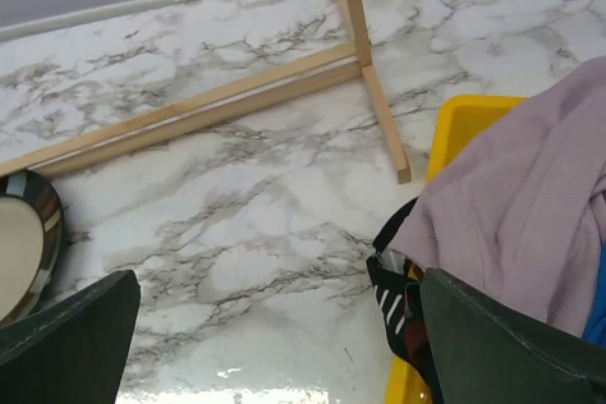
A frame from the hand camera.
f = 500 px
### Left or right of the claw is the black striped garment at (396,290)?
right

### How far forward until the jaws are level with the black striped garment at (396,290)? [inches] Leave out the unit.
3.6

